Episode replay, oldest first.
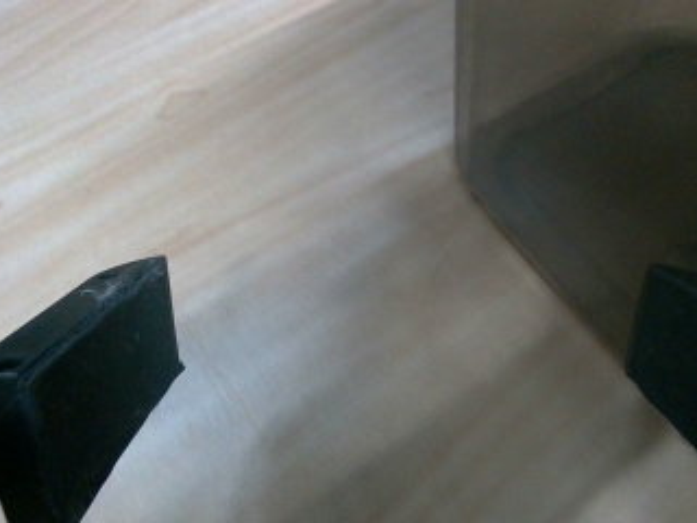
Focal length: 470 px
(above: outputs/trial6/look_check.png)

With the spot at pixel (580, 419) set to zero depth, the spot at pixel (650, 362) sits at -5 centimetres.
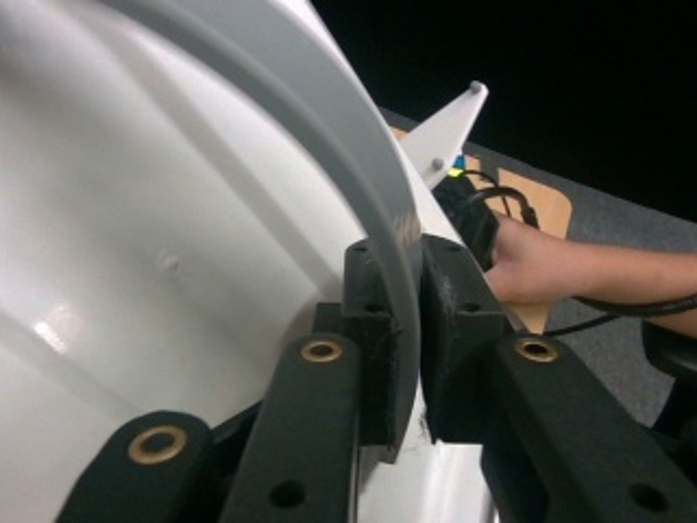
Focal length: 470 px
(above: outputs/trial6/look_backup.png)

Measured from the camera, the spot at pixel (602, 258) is 37 centimetres away.
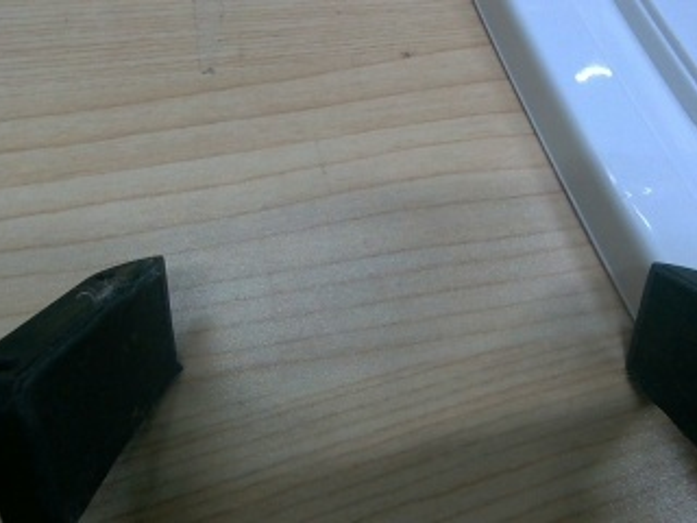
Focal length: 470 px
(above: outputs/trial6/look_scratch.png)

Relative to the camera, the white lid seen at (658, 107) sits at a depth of 12 centimetres.
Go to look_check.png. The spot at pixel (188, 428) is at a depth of 13 centimetres.
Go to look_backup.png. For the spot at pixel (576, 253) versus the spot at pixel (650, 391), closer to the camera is the spot at pixel (576, 253).
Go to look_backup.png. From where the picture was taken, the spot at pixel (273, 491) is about 5 centimetres away.
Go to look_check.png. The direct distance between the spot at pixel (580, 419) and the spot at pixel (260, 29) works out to 19 centimetres.
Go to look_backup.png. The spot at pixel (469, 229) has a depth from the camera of 31 centimetres.
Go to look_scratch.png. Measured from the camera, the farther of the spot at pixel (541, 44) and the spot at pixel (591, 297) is the spot at pixel (541, 44).
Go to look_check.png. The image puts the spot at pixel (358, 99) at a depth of 18 centimetres.
